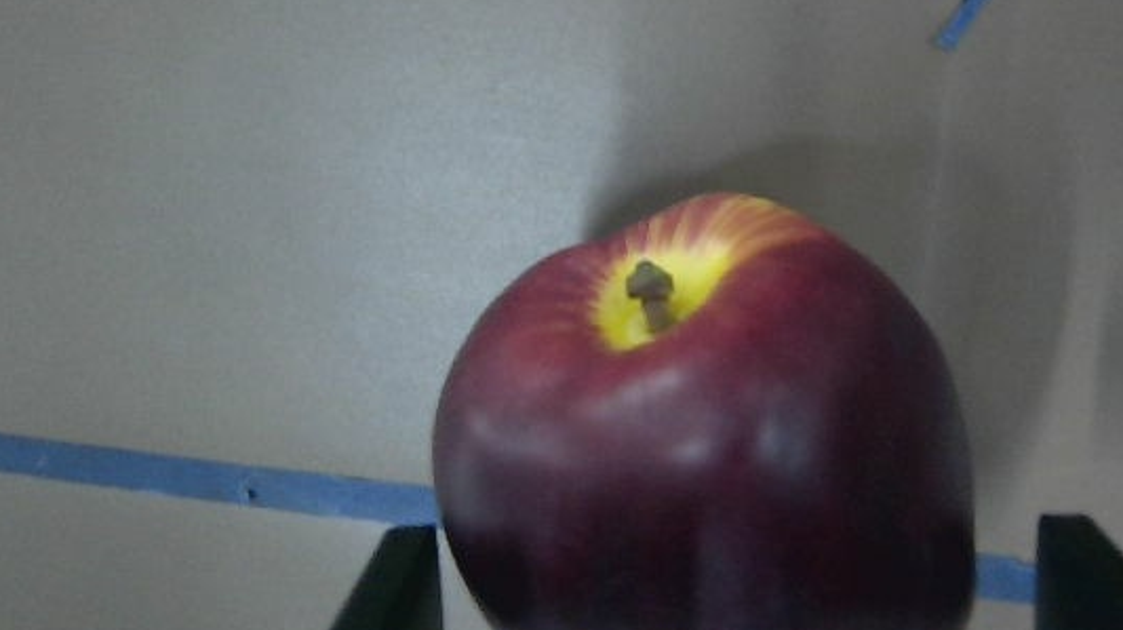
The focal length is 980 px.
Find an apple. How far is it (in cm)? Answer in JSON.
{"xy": [700, 451], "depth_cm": 11.7}
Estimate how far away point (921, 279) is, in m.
0.17
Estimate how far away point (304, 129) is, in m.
0.18
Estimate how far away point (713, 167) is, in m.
0.17
